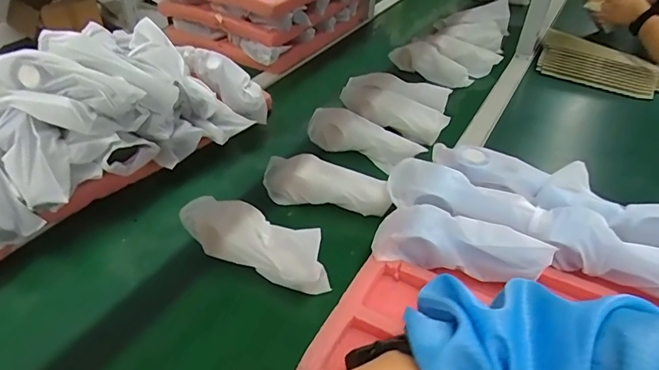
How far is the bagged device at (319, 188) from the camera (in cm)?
62.3
